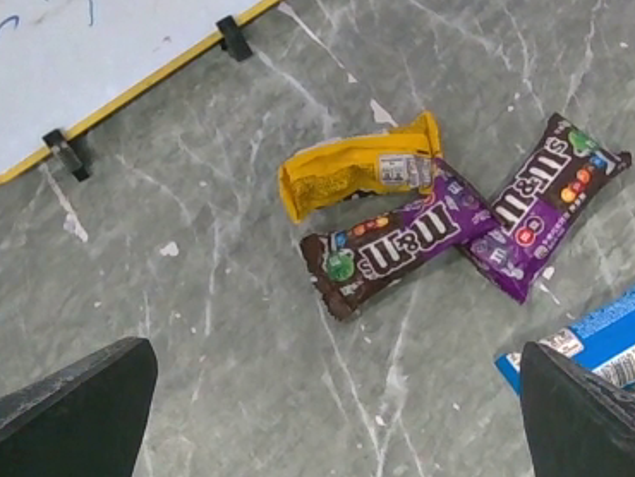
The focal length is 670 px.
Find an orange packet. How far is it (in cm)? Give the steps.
Position in the image: (333, 172)
Opposite edges: (282, 196), (440, 148)
Apparent size = √((440 - 282)² + (196 - 148)²) = 165 px
Actual size ≈ 10.9 cm
Depth = focal length · actual size / apparent size = 670 · 10.9 / 165 = 44.3 cm
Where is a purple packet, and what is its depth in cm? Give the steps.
Position in the image: (562, 175)
Opposite edges: (486, 275), (591, 140)
Apparent size = √((591 - 486)² + (275 - 140)²) = 171 px
Actual size ≈ 11.0 cm
Depth = focal length · actual size / apparent size = 670 · 11.0 / 171 = 43.1 cm
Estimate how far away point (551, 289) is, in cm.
43.4
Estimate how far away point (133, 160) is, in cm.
49.8
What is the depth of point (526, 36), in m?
0.485
